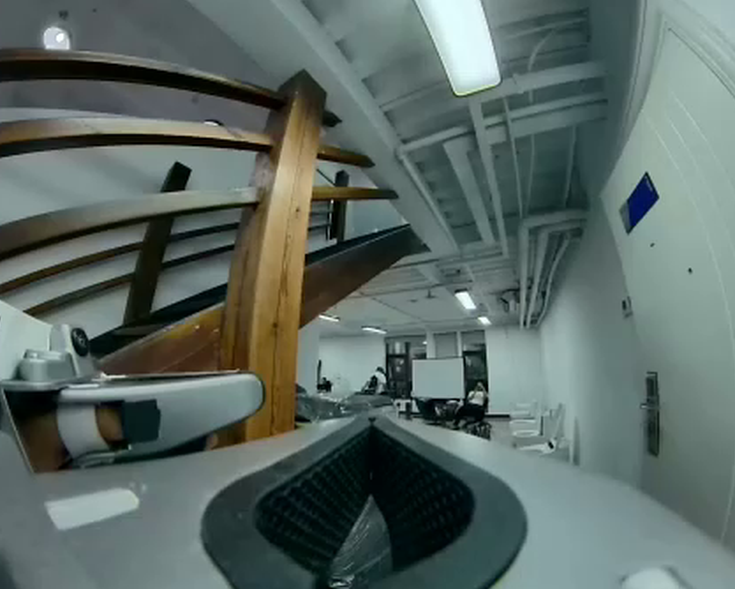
Depth estimate for the point at (296,290), please. A rough figure will do.

686 mm

What depth would a depth sensor at the camera report for the point at (466,212)? A rough figure will do.

2117 mm

I want to know how far the point at (152,402) is from the camera. A rough figure will do.

91 mm

Which has the larger distance to the camera, the point at (159,350) or the point at (515,92)?

the point at (515,92)

what's the real distance the point at (515,92) to the point at (605,439)
A rough figure will do.

2152 mm

From the camera, how far is the point at (605,439)? A rough figure will do.

1322 mm

How far is the point at (504,134) from where the picture was taken? A rough figure will do.

1050 mm

